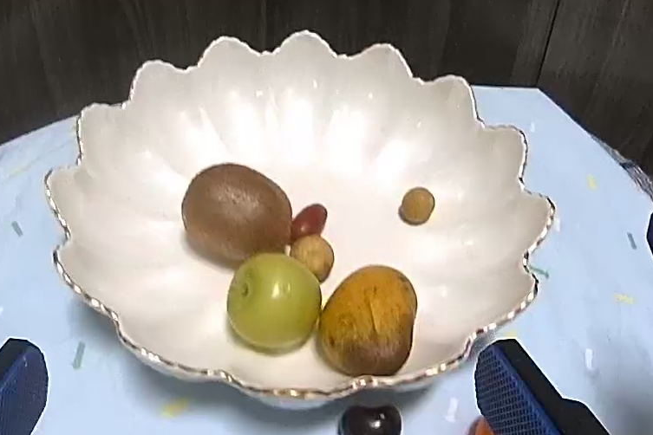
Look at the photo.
Prompt: Which direction, right or left, would the mango need to go to end up on the other side of the kiwi as seen by the camera?
Response: left

Prompt: A person stands in front of the camera, facing it. Which of their hands, left or right, is nearer to the white scalloped bowl at pixel 181,159?
Response: right

Prompt: With y growing downward, would a filter keeping objects whose y is greater than the y of the kiwi keep the green apple?
Response: yes

Prompt: In a horizontally flipped copy of this photo, which side of the kiwi would the dark plum be on: right or left?
Response: left

